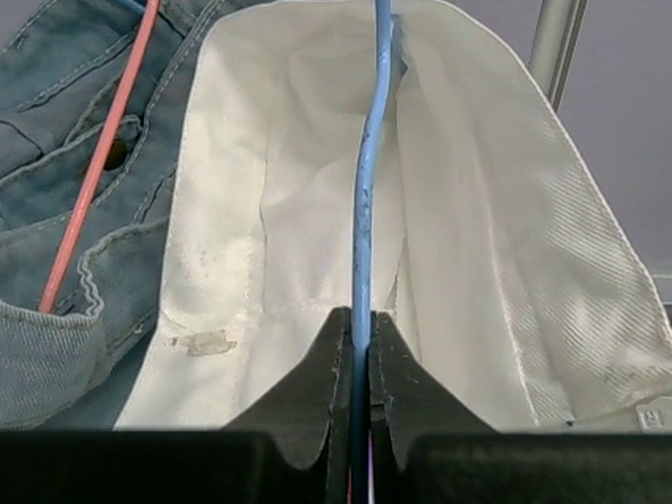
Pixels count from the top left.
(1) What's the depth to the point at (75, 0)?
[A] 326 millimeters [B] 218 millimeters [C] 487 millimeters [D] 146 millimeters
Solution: A
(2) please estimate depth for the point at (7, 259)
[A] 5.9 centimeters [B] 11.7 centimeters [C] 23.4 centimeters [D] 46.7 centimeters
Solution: C
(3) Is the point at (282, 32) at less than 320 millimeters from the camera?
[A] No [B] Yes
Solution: B
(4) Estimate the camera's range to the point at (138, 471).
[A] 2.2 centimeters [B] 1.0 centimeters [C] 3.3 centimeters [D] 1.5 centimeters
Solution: C
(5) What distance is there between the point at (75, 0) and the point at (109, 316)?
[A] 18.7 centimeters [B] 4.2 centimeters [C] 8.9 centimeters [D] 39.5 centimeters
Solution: A
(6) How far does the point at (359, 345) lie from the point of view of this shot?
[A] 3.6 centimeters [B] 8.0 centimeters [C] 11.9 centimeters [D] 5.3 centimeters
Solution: C
